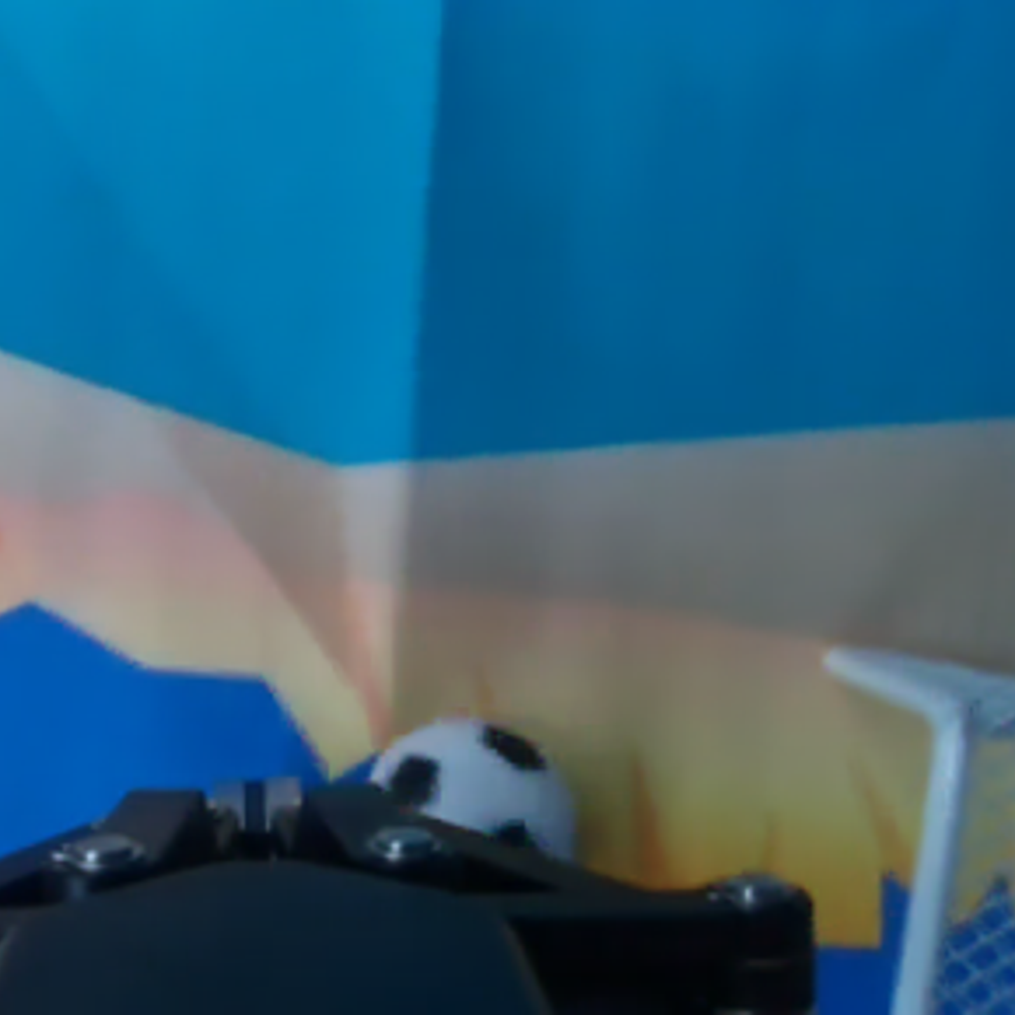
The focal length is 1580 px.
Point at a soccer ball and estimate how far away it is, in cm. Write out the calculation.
Position in the image: (463, 771)
Opposite edges: (389, 748), (573, 806)
Size in the image = sqrt((573 - 389)^2 + (806 - 748)^2) = 193 px
Actual size ≈ 3.1 cm
Distance from the camera = focal length * actual size / size in the image = 1580 * 3.1 / 193 = 25.4 cm
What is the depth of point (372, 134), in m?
0.284
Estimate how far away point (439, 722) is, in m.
0.273
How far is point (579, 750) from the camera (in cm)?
27.5
